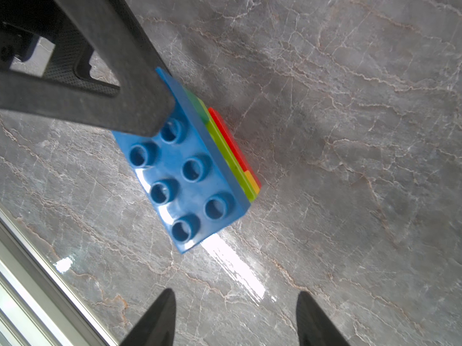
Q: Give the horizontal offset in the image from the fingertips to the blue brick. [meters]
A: left: 0.017
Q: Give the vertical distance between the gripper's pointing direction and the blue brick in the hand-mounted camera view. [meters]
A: up: 0.044
